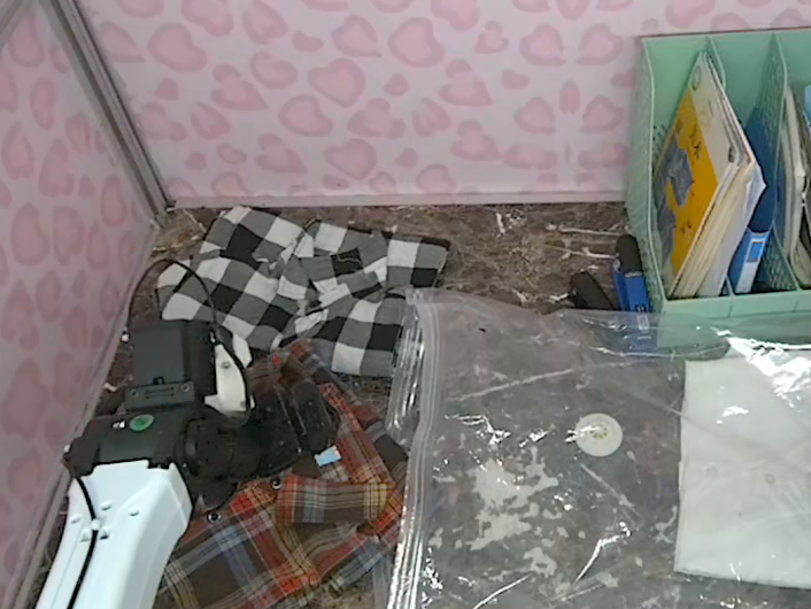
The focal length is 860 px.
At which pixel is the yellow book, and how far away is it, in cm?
(709, 179), 95.7 cm
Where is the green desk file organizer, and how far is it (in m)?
(769, 176), 0.894 m
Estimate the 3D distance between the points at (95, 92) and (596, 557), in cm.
83.1
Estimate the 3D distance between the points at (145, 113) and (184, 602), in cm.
64.9
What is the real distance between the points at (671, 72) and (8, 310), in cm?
81.2
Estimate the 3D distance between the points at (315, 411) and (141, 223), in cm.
65.3
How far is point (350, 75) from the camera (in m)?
1.11
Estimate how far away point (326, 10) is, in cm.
104.2
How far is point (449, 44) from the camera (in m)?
1.09
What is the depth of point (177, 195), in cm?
126.9
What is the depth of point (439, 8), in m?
1.05
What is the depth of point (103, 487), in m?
0.54
